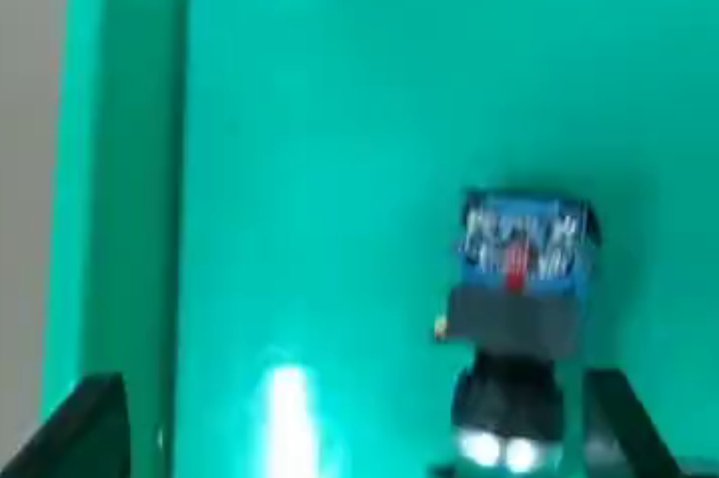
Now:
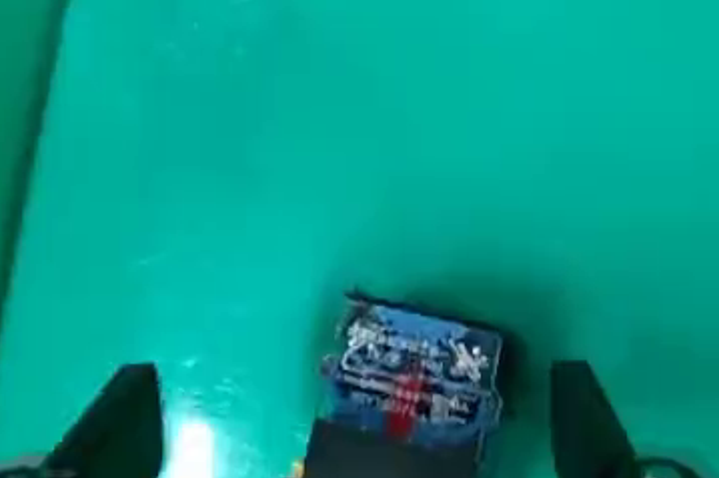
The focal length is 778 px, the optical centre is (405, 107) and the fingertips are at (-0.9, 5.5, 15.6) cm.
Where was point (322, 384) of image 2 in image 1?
[451, 261]
